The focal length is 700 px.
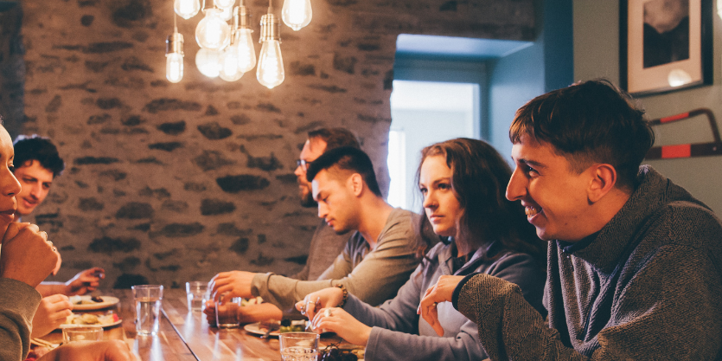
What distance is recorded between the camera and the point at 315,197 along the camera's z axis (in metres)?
3.17

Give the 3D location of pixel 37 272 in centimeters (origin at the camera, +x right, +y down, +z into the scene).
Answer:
(-67, 19, 145)

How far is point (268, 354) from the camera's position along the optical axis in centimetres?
196

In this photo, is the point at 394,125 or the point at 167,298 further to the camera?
the point at 394,125

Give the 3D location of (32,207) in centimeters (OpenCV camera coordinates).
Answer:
(-138, 11, 293)

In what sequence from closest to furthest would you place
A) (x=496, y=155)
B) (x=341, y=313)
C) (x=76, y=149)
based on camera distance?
(x=341, y=313) < (x=496, y=155) < (x=76, y=149)

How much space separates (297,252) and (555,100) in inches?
143

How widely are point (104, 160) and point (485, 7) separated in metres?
2.89

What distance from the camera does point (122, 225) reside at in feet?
15.0

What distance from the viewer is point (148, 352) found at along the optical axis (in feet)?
6.49

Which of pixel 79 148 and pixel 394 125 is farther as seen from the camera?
pixel 394 125

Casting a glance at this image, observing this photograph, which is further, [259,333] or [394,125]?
[394,125]

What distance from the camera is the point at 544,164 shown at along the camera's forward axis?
4.55ft

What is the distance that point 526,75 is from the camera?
533 cm

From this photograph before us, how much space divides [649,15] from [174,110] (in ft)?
9.59

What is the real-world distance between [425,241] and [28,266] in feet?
4.80

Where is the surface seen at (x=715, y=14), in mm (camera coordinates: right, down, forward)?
(1514, -709, 3050)

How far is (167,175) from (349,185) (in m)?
2.03

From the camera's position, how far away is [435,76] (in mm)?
5802

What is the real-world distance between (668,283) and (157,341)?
153 centimetres

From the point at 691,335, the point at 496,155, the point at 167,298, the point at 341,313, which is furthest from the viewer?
the point at 167,298

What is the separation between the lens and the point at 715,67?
3.04 metres

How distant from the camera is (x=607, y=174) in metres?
1.36
